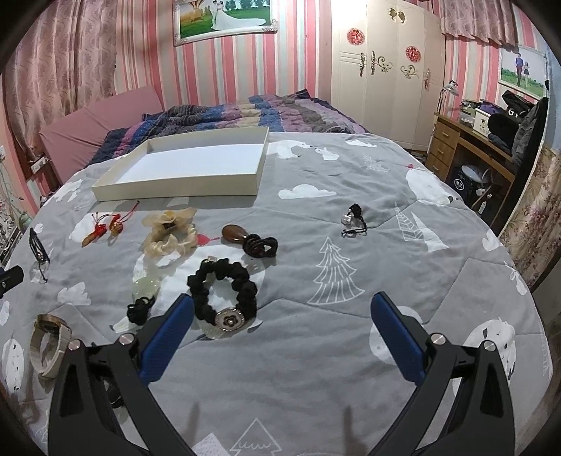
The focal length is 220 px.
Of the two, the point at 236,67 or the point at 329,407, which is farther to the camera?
the point at 236,67

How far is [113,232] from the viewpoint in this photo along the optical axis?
0.243 meters

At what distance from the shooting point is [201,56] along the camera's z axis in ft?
6.564

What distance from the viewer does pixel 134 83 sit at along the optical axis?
1.765 m

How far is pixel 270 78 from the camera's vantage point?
2.330m

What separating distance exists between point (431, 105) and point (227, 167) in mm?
3017

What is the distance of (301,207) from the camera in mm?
283

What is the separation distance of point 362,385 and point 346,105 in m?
2.575

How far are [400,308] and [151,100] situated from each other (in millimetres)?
3234

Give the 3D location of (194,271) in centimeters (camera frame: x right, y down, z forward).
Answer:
(-8.8, 4.1, 20.5)

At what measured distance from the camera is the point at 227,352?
0.482ft

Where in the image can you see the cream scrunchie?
[170,233]

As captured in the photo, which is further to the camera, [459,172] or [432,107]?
[432,107]

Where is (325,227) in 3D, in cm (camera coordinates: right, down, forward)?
(5.3, -0.3, 25.3)

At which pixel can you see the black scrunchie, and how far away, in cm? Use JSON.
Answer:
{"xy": [222, 295], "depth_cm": 18.5}

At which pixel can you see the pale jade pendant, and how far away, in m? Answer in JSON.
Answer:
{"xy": [145, 285], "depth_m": 0.178}

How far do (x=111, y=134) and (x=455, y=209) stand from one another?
2.159 metres

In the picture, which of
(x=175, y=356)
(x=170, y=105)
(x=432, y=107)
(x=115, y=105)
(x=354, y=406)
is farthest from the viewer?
(x=170, y=105)

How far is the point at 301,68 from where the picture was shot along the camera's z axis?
2249mm

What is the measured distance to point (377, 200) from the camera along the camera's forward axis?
0.964ft
